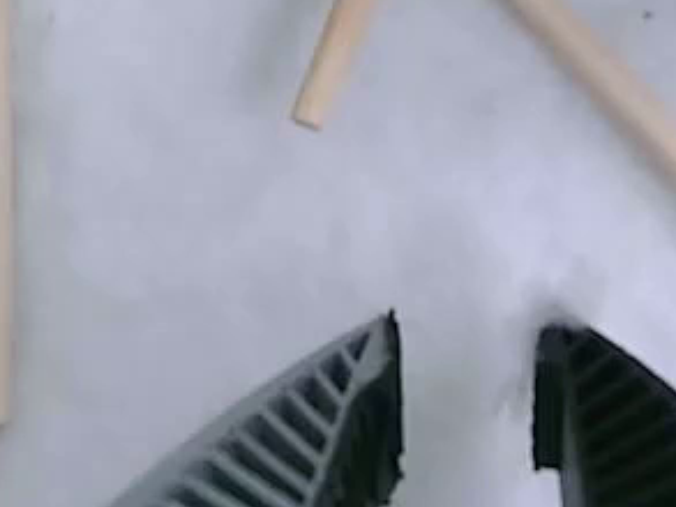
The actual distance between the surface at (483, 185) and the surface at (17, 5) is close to 2.8 in.
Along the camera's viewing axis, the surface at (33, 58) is 5.9 in out.
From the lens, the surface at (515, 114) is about 5.5 in away.
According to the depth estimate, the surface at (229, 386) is 5.8 in from the camera.
